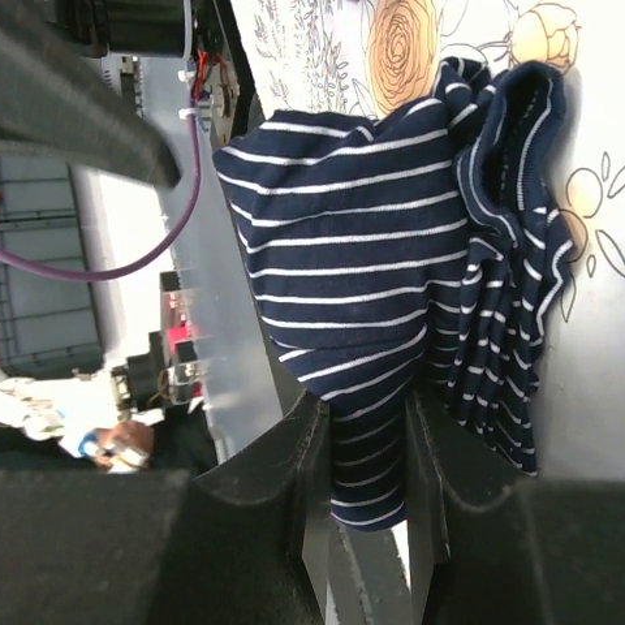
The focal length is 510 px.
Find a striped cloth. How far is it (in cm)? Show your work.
Location: (405, 237)
Opposite edges: (270, 339), (570, 246)
Size in pixels = sqrt((570 - 270)**2 + (339 - 246)**2) = 314 px
Real size ~ 6.7 cm
Depth = focal length * real size / size in pixels = 510 * 6.7 / 314 = 10.9 cm
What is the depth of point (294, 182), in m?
0.10
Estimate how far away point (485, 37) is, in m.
0.12
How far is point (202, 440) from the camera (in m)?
1.01
